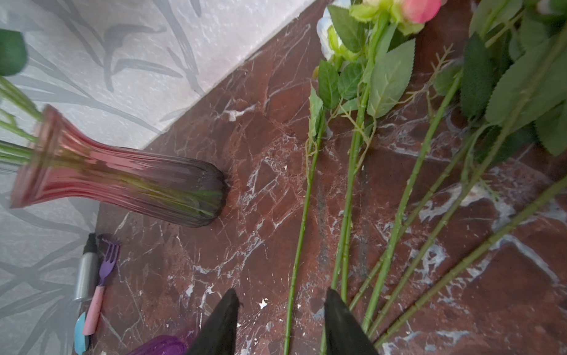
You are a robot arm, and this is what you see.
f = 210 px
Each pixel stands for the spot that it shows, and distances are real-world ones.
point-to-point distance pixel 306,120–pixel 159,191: 21.9 cm.
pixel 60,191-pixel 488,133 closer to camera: Pixel 488,133.
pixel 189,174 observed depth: 29.9 cm.
